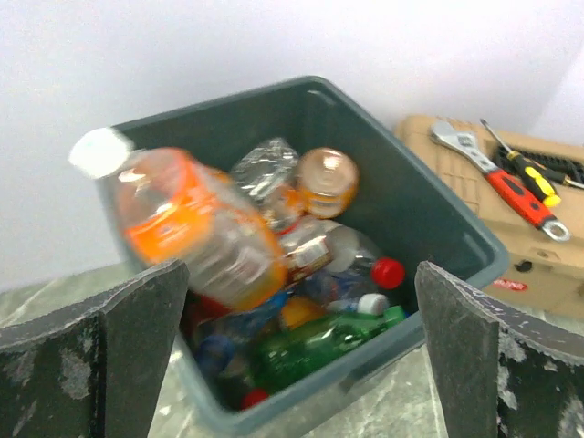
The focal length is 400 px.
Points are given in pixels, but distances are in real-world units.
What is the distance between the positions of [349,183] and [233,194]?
139 millimetres

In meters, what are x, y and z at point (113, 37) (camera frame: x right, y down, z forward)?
(-0.200, -0.204, 0.454)

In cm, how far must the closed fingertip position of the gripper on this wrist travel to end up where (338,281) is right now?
31.3

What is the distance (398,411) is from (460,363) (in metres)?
0.53

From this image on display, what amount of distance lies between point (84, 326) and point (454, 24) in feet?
2.11

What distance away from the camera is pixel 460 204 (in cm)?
34.6

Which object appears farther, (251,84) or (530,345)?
(251,84)

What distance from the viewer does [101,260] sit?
697 mm

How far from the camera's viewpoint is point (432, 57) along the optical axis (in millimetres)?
606

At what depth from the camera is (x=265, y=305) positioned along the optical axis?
0.41 metres

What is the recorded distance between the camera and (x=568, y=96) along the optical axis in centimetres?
73.1

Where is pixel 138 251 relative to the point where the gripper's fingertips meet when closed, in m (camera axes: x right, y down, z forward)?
(-0.117, 0.006, 0.151)

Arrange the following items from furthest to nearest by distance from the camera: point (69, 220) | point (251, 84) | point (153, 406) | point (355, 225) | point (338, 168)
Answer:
point (69, 220) → point (251, 84) → point (355, 225) → point (338, 168) → point (153, 406)

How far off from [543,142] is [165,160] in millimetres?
598

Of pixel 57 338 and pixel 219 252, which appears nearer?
pixel 57 338

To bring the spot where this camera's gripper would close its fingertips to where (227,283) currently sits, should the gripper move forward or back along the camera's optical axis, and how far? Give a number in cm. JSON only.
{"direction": "forward", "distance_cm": 17.2}

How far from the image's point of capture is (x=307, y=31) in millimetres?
516

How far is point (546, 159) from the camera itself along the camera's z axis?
58.8 centimetres

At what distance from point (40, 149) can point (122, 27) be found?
195mm

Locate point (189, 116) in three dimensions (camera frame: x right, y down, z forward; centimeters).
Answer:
(-10.8, -10.9, 42.6)

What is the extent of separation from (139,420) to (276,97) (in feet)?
1.34

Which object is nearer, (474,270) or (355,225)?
(474,270)

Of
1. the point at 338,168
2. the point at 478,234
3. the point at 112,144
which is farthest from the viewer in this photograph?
the point at 338,168

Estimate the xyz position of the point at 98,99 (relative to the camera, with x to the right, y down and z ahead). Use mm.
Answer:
(-237, -147, 497)

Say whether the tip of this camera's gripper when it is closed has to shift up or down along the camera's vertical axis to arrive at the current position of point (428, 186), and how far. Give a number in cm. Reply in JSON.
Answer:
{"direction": "up", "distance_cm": 4.9}

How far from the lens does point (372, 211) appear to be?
0.46 metres

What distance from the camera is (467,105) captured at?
708 mm
